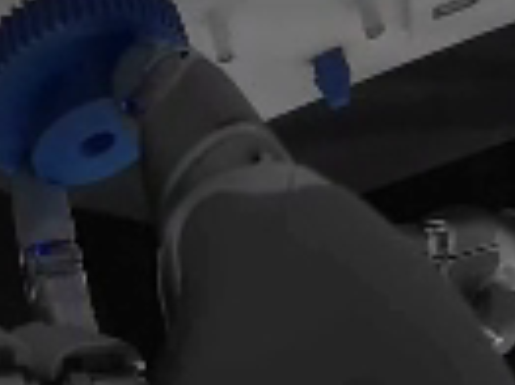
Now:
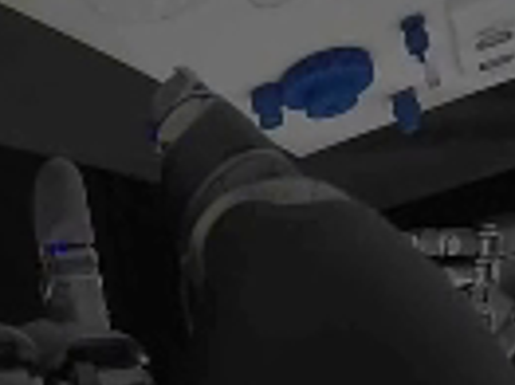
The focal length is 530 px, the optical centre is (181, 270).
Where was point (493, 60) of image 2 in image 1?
[453, 2]
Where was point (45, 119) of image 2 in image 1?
out of view
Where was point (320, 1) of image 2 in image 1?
out of view
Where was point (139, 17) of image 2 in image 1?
out of view
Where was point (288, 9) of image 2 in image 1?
out of view
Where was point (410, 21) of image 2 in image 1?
out of view
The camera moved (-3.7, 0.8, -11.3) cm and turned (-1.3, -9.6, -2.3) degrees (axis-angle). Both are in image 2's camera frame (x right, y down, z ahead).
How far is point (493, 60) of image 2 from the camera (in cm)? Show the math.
Match in image 1: (453, 2)
Lens distortion: too large to triangulate
Depth by eye: about 32.8 cm
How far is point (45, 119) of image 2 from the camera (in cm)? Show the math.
Match in image 1: out of view, so can't triangulate
Depth by eye: about 34.1 cm
